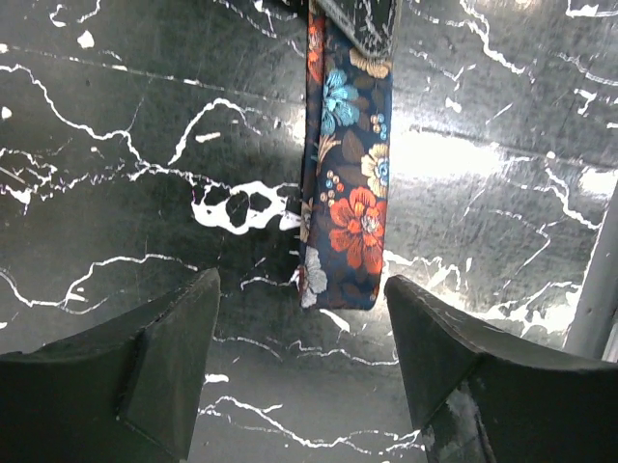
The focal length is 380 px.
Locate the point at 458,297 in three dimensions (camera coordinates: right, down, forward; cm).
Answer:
(7.6, 3.2, 19.2)

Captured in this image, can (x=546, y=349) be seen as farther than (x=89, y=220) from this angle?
No

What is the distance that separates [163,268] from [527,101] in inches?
7.51

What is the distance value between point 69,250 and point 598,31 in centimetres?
26.7

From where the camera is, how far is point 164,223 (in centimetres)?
17.8

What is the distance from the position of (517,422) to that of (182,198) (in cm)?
15.6

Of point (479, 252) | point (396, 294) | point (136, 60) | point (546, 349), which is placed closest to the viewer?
point (546, 349)

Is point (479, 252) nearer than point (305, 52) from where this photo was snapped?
No

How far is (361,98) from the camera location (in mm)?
154

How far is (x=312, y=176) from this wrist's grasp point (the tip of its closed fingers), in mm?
53

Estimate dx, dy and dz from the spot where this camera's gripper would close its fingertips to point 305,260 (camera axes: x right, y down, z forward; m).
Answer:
(0.000, -0.009, 0.008)

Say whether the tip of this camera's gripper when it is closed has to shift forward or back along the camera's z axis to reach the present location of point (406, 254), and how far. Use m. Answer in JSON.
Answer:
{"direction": "forward", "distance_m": 0.037}

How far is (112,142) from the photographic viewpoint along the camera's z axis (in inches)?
6.69

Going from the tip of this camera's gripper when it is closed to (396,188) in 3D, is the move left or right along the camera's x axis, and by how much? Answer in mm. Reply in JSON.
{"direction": "right", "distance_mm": 43}

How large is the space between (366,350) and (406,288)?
79 mm

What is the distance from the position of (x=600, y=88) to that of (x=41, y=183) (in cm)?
26.5

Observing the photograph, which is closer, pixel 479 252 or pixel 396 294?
pixel 396 294

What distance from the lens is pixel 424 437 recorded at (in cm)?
10.6

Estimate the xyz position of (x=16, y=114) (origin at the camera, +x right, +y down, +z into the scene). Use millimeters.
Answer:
(-131, -54, 166)

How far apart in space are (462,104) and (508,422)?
14.9 centimetres

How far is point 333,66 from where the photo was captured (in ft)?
0.512

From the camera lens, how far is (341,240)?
15.2cm

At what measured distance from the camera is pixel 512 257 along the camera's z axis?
0.621 ft

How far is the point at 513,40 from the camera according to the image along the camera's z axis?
0.558 feet

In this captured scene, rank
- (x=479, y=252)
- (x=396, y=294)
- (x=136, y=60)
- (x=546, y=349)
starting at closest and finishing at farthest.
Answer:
1. (x=546, y=349)
2. (x=396, y=294)
3. (x=136, y=60)
4. (x=479, y=252)

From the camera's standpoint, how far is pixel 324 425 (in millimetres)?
202

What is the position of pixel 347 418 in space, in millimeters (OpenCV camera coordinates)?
(20, 99, 202)
